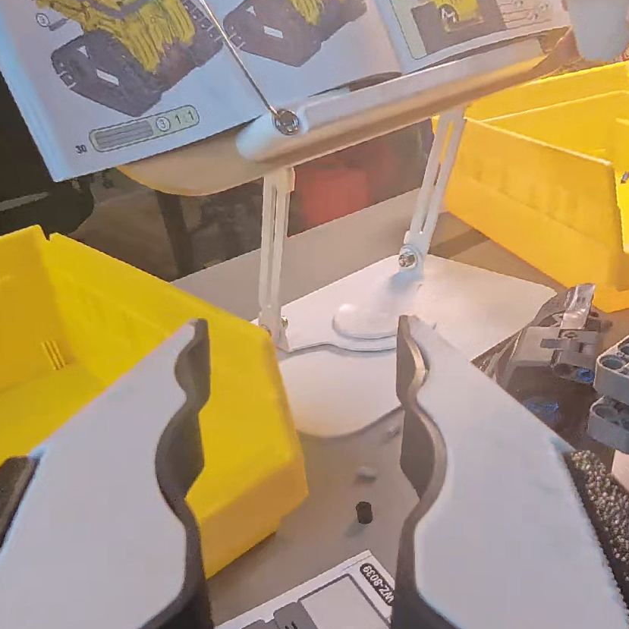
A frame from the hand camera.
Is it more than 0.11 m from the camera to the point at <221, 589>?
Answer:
Yes
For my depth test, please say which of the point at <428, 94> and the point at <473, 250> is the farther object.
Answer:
The point at <473, 250>
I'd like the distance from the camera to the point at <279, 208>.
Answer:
0.350 m
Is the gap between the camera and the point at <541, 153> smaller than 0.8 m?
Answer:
Yes
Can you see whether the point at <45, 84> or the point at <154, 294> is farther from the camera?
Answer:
The point at <154, 294>
